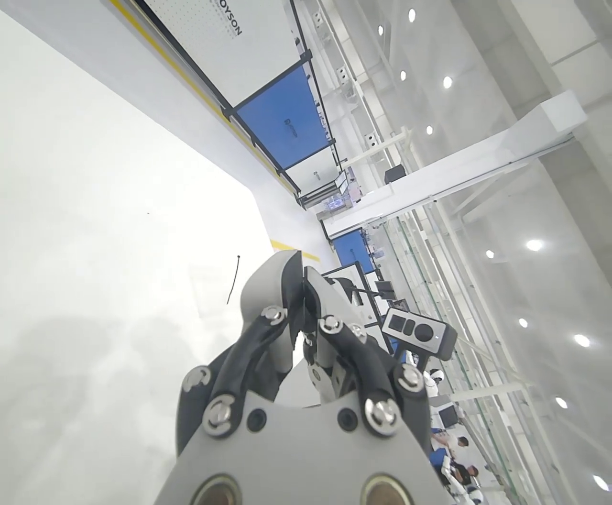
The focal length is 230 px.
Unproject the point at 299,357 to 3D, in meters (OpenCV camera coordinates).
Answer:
(-0.006, 0.254, 0.595)

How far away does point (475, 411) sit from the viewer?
447.0 cm

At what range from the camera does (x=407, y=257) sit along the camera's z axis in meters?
5.049

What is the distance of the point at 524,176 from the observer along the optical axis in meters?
2.705

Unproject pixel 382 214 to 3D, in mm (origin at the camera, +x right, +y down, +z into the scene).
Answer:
(1246, -784, 3333)

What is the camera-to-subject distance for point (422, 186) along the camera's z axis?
2.988 m

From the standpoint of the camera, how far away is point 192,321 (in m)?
0.339

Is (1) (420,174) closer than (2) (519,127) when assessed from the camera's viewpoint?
No

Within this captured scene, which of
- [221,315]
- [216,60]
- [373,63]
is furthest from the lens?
[373,63]

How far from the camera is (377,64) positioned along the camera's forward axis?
455.5 centimetres

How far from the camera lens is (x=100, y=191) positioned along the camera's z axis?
276mm

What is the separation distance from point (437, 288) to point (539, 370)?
6.825 feet

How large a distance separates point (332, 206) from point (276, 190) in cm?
149.0

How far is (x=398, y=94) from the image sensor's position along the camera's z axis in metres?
4.354

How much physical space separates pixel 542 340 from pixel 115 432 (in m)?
4.959

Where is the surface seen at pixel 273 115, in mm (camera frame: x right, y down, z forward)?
(-280, -1481, 2142)

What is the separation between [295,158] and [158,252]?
2768 millimetres

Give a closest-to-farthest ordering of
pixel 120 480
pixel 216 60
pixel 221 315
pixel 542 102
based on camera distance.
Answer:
pixel 120 480 < pixel 221 315 < pixel 216 60 < pixel 542 102

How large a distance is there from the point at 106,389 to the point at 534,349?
5207 millimetres

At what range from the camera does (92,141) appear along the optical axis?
0.285 m

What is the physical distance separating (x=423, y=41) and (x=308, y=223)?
132.74 inches

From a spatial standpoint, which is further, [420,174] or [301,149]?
[420,174]

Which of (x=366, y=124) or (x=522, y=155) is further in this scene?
(x=366, y=124)
